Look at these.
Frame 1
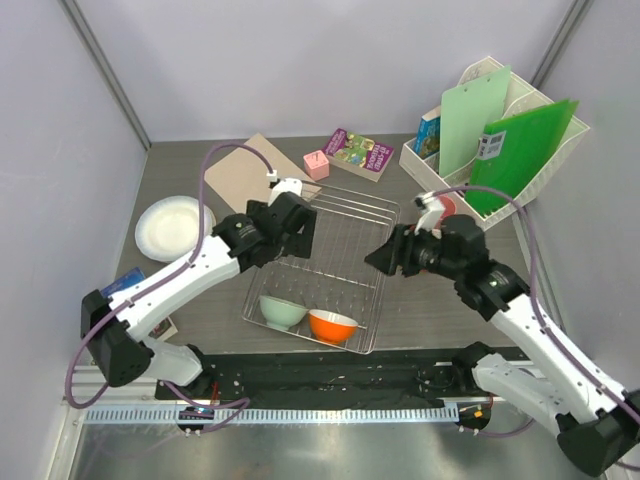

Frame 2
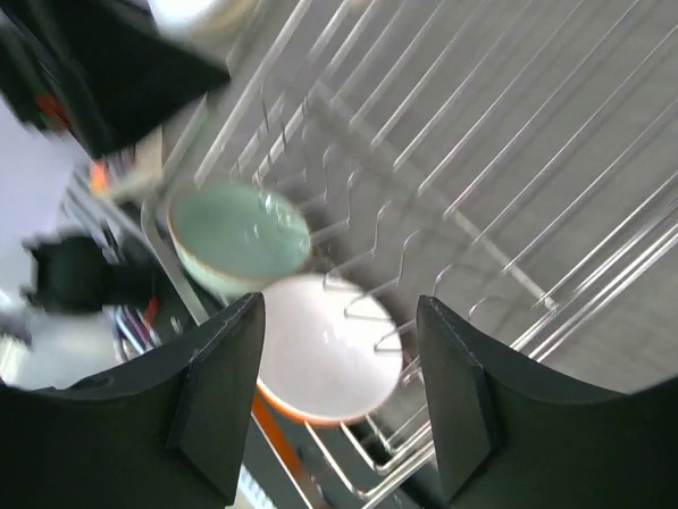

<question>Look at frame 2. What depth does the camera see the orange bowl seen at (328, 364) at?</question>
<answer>12.5 inches</answer>
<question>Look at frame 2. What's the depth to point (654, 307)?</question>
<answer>10.6 inches</answer>
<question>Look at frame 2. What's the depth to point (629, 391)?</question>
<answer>10.8 inches</answer>
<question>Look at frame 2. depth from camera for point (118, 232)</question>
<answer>25.3 inches</answer>
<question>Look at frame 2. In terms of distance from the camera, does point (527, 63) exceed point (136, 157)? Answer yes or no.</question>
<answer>no</answer>
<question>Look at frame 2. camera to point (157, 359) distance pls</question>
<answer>3.4 inches</answer>
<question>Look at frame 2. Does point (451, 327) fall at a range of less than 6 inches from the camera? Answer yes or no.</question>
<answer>yes</answer>
